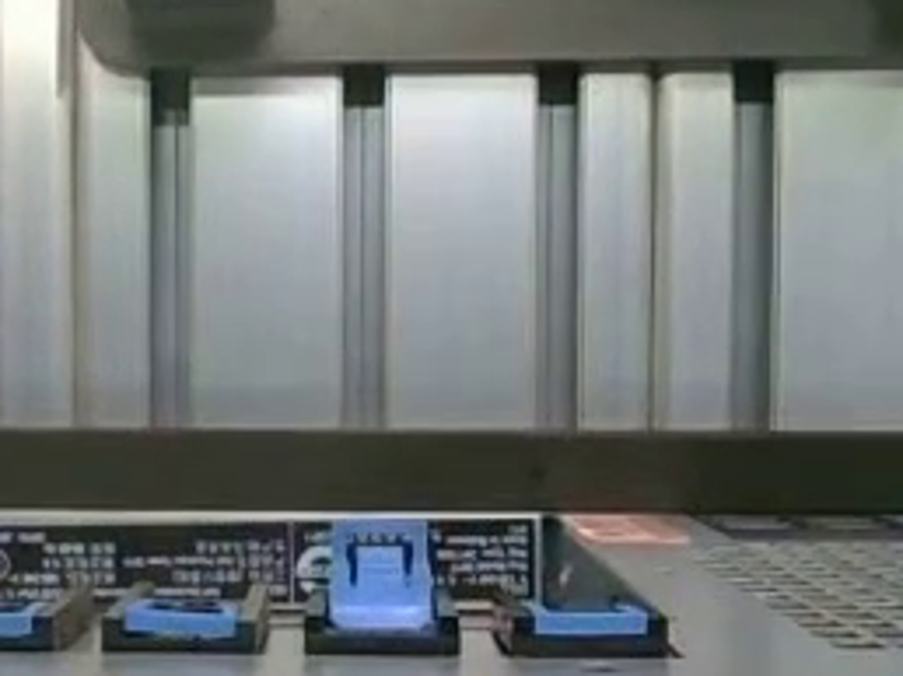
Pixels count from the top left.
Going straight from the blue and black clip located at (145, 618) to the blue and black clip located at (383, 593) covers 2.5 cm.
